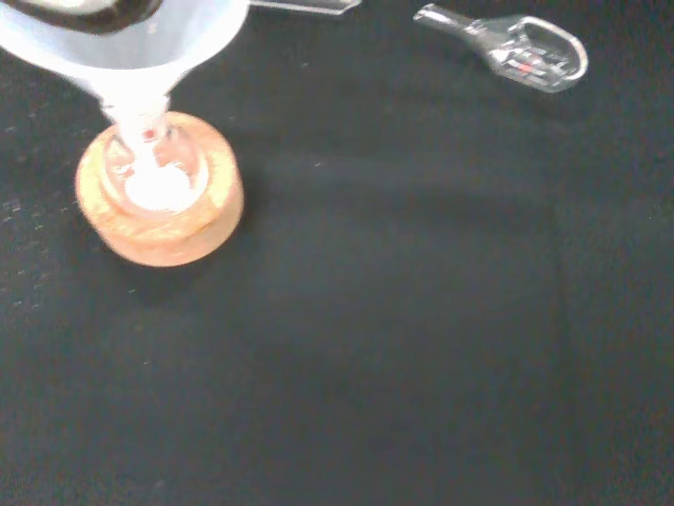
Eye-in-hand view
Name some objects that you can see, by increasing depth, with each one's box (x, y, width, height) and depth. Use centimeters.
1. round wooden stand: [76, 112, 167, 155], 31.9 cm
2. clear plastic scoop: [413, 4, 175, 89], 39.9 cm

